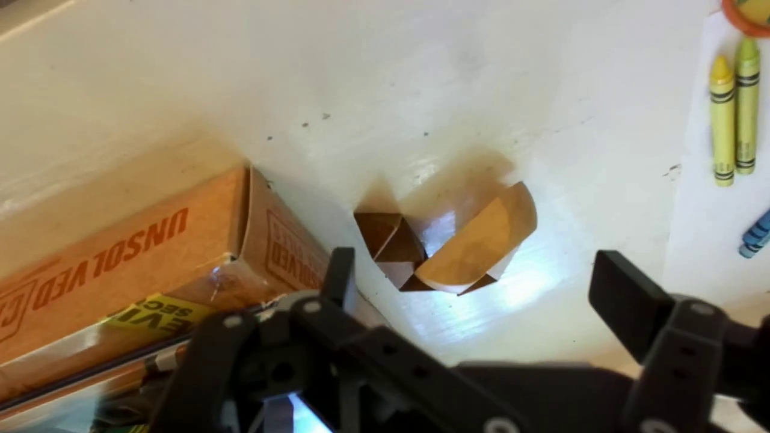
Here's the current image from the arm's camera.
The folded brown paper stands 3.8 centimeters high.
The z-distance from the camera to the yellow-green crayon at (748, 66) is 19.1 centimeters.
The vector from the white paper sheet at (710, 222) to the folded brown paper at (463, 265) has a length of 18.1 centimeters.
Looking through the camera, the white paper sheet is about 27.9 centimeters away.
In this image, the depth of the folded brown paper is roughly 21.2 centimeters.
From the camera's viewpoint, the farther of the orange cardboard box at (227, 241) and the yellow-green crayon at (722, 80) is the yellow-green crayon.
